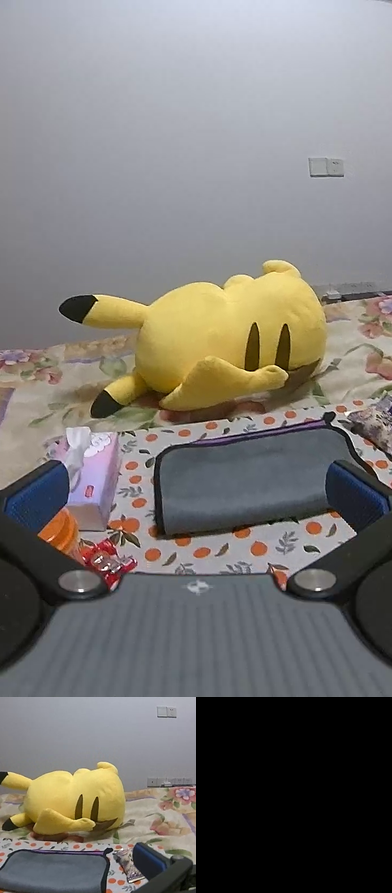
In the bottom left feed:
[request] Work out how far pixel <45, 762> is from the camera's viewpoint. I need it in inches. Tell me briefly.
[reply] 72.1 inches, roughly.
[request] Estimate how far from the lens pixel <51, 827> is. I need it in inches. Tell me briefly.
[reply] 27.8 inches from the camera.
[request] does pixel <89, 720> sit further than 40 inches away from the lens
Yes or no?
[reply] Yes.
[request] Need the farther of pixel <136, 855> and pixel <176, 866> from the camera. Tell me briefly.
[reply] Looks like pixel <136, 855>.
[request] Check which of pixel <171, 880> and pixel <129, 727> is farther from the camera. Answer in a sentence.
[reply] Pixel <129, 727> is farther.
